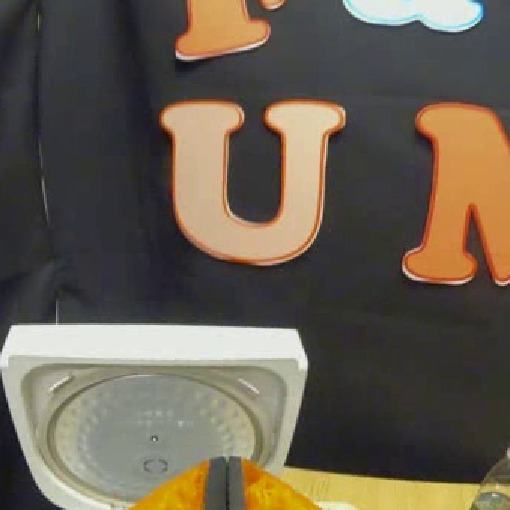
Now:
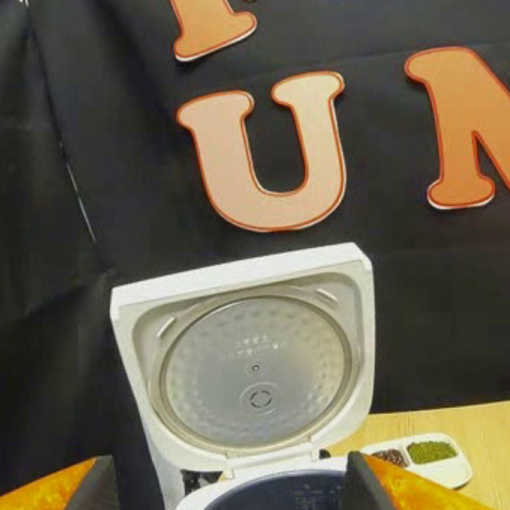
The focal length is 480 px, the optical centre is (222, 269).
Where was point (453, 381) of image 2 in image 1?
[380, 452]
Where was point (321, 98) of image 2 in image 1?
[316, 131]
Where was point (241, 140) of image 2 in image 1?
[221, 157]
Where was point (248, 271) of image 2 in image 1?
[164, 346]
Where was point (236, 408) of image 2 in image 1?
[128, 469]
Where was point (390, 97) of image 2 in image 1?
[392, 146]
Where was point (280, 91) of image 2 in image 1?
[275, 113]
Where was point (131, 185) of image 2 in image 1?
[98, 180]
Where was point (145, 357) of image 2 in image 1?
[34, 406]
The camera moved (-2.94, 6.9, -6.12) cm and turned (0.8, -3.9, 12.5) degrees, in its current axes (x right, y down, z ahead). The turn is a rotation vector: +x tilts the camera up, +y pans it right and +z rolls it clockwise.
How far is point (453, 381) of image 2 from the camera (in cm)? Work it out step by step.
Match in image 1: (380, 452)
Lens distortion: too large to triangulate
Depth by eye ~ 79.7 cm
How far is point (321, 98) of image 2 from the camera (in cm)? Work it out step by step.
Match in image 1: (316, 131)
Lens distortion: too large to triangulate
Depth by eye ~ 79.3 cm
